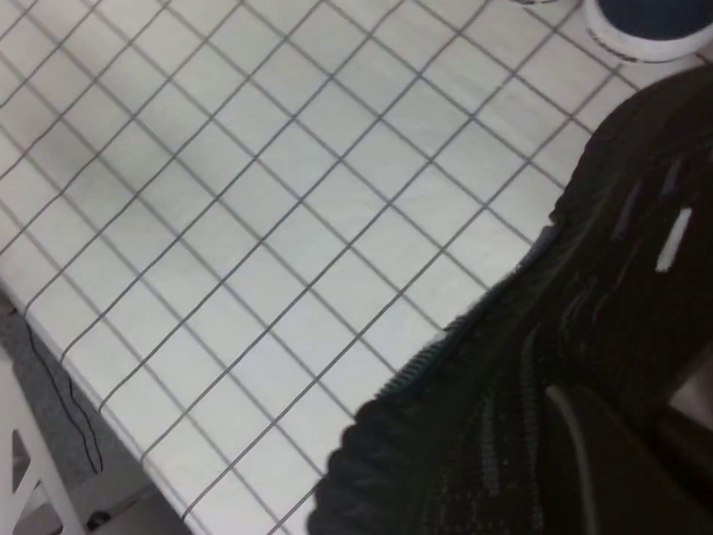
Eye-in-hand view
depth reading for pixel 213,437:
43cm
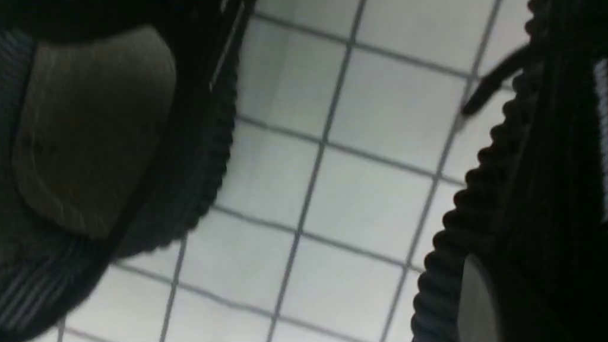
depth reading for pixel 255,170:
21cm
